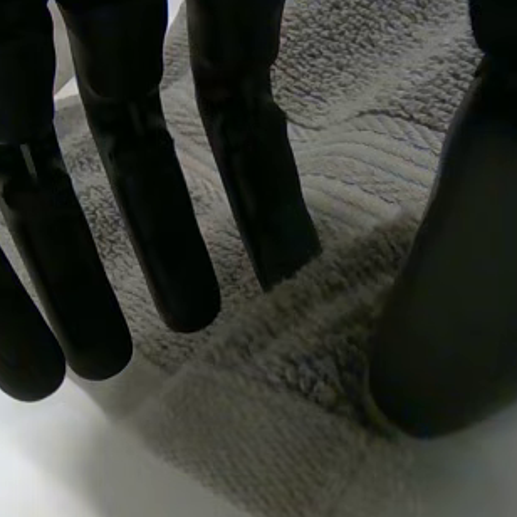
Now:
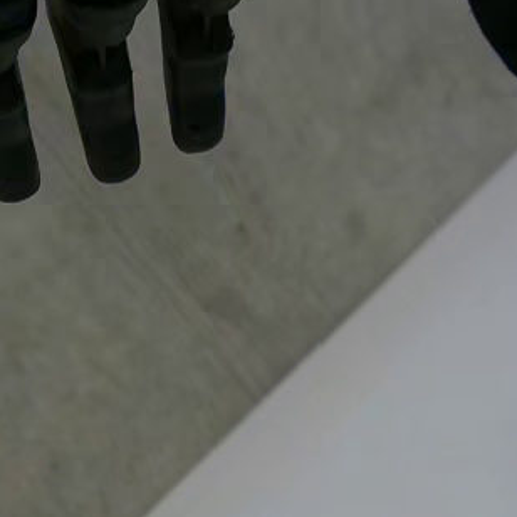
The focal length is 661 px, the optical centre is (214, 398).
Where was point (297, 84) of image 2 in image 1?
out of view
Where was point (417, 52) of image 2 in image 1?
out of view
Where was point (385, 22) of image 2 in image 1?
out of view
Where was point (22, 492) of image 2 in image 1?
out of view
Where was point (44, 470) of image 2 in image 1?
out of view
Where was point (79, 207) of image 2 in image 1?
out of view
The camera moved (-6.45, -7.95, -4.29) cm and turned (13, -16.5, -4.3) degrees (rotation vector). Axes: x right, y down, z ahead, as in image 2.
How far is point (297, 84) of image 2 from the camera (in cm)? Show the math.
In image 1: out of view, so can't triangulate
Estimated depth ≈ 71.6 cm
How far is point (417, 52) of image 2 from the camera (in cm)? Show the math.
In image 1: out of view, so can't triangulate
Estimated depth ≈ 76.3 cm
